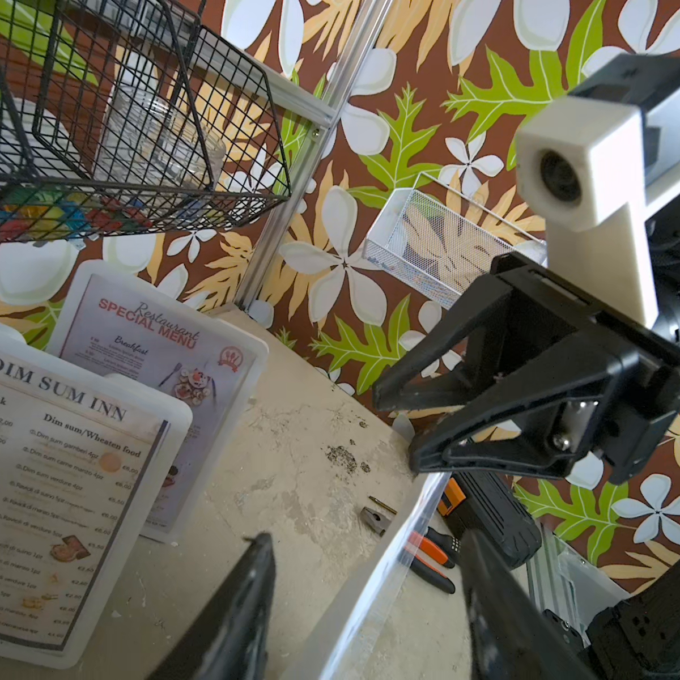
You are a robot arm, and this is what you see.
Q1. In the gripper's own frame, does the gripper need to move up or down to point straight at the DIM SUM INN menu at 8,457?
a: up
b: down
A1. b: down

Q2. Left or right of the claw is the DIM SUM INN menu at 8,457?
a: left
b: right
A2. a: left

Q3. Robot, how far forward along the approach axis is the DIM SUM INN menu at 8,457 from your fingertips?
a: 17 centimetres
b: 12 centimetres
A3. b: 12 centimetres

